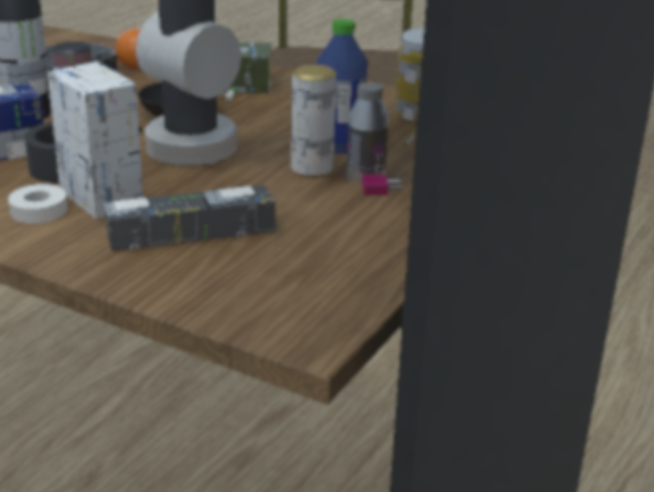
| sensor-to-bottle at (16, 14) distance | 4.3 feet. |
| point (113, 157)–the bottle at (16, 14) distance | 1.2 feet. |
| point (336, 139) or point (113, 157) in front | Point (113, 157). |
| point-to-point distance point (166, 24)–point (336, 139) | 0.9 feet. |
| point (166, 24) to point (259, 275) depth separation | 0.6 feet. |
